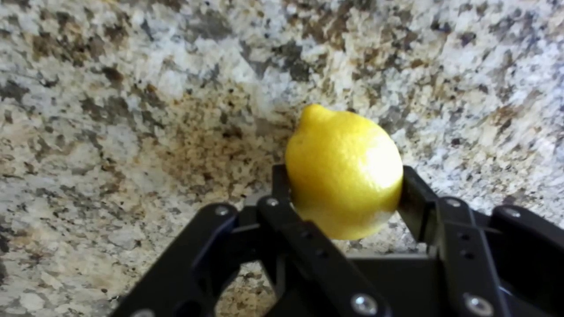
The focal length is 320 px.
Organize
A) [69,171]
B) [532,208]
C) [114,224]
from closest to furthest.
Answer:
[69,171]
[114,224]
[532,208]

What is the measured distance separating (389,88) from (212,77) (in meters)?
0.093

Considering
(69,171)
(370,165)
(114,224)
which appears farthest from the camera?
(114,224)

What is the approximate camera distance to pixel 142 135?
175 millimetres

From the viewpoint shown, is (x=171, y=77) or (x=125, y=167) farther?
(x=125, y=167)

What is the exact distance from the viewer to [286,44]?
0.157 meters

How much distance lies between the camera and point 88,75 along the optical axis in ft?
0.516

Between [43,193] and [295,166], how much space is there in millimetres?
152

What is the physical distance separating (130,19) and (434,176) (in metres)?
0.190

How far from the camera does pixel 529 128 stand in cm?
19.2

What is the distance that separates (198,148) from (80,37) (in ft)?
0.247

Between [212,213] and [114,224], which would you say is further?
[114,224]

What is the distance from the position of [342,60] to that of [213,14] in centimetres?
6.6

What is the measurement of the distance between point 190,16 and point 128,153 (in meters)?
0.083

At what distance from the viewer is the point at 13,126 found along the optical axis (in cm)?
16.7

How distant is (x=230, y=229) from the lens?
0.112m

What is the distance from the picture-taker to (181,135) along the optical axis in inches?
6.97

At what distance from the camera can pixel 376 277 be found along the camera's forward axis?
0.291 feet

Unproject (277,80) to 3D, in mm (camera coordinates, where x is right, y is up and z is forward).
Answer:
(-3, 41, 166)

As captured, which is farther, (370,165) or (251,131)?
(251,131)

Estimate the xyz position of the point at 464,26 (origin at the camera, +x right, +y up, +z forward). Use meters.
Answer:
(0.089, 0.066, 0.159)

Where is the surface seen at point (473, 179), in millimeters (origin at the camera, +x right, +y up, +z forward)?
(122, -13, 208)

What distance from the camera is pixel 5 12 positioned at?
0.142 m
